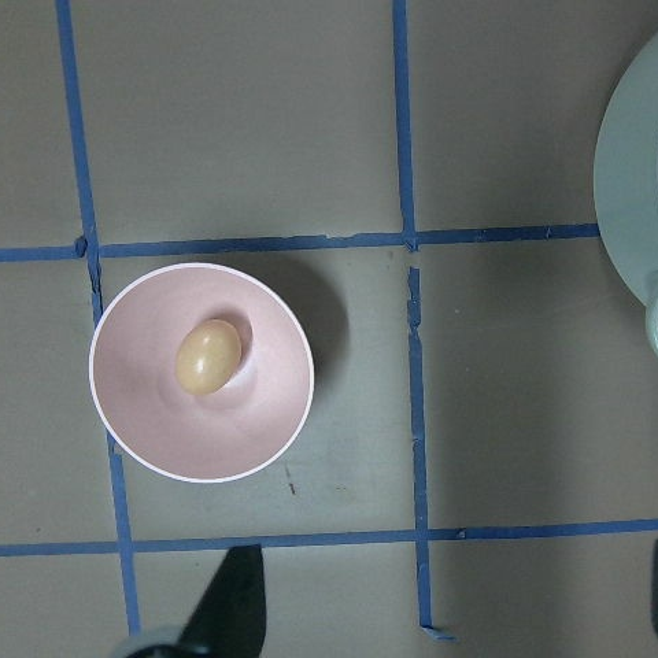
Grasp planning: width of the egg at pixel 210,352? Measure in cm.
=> Around 5.4 cm.
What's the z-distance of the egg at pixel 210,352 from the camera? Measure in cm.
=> Around 44.8 cm.
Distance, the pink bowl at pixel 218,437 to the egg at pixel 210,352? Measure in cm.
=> Around 6.7 cm.
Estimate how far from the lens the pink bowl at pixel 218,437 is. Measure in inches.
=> Around 18.5 in.
